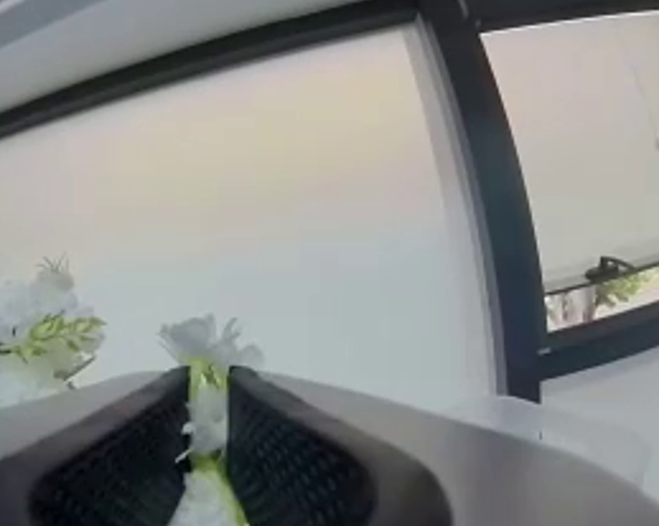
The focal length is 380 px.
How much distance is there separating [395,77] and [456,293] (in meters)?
0.52

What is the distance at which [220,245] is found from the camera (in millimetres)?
912

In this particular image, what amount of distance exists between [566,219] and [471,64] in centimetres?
41.6

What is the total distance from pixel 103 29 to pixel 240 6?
31.8cm

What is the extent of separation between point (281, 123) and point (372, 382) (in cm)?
64.6

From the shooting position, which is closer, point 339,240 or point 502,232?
point 502,232

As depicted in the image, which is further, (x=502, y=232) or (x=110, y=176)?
(x=110, y=176)

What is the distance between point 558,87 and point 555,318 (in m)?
0.53

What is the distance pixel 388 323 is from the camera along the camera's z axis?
911mm

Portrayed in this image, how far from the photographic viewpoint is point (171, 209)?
0.91m

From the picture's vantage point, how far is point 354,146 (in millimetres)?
888

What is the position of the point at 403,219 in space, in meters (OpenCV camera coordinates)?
(0.168, -0.094, 0.895)

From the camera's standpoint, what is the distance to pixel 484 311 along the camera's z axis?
90.2cm

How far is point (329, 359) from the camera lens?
92.2 cm

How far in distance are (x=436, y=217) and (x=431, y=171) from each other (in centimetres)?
10.4

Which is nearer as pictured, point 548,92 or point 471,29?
point 471,29

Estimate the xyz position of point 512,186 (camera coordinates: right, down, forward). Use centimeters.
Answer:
(38.1, -14.2, 79.1)

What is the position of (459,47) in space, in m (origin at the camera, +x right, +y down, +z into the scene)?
(0.309, -0.454, 0.778)

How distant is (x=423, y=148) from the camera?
883mm

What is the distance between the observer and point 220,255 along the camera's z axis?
914mm

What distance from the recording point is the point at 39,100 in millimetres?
828
